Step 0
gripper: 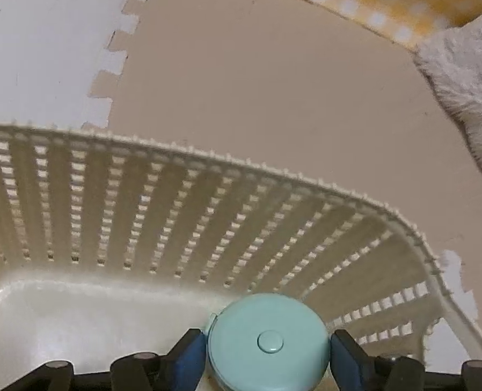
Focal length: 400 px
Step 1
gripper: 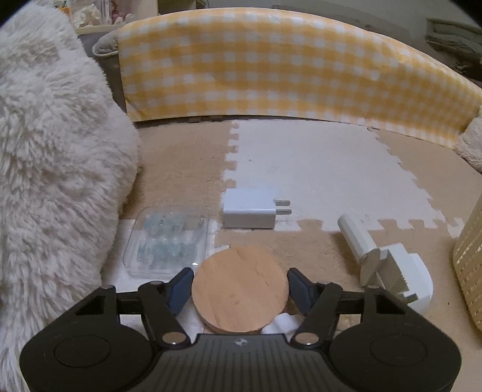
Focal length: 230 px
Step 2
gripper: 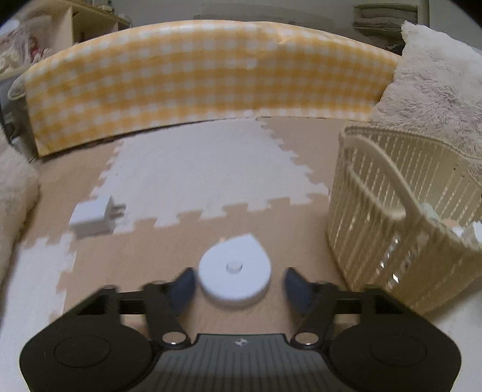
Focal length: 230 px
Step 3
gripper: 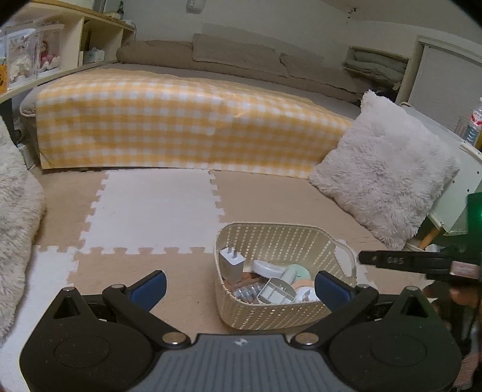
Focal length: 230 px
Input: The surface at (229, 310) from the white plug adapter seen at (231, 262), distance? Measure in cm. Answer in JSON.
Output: {"answer_cm": 8.2}
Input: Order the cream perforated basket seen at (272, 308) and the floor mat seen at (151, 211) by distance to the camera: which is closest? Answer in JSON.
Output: {"answer": "cream perforated basket"}
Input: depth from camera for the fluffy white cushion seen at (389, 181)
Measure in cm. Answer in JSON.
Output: {"answer_cm": 48.2}
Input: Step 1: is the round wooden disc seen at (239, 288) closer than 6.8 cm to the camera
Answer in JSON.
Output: {"answer": false}
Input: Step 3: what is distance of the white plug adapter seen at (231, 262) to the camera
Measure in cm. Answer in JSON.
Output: {"answer_cm": 31.7}
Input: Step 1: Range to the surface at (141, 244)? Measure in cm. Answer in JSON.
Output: {"answer_cm": 19.6}
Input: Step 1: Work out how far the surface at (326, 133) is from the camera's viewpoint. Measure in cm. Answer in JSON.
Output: {"answer_cm": 36.7}
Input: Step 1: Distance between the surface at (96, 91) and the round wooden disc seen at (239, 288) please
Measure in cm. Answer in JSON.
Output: {"answer_cm": 20.8}
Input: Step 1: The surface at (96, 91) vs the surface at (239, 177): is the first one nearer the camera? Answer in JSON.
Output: {"answer": true}
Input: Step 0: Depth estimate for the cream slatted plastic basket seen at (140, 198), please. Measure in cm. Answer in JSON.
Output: {"answer_cm": 12.8}
